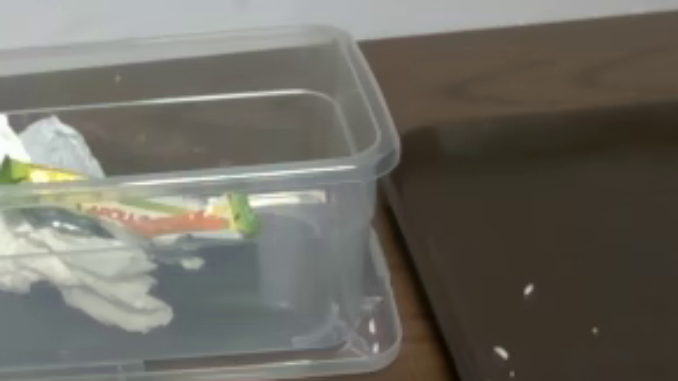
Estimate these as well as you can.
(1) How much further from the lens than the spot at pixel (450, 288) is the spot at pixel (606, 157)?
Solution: about 95 millimeters
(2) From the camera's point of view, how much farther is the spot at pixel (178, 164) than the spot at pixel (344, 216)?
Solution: about 109 millimeters
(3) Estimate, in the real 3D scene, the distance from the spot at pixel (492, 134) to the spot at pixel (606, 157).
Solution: about 62 millimeters
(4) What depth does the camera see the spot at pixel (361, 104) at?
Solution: about 320 millimeters
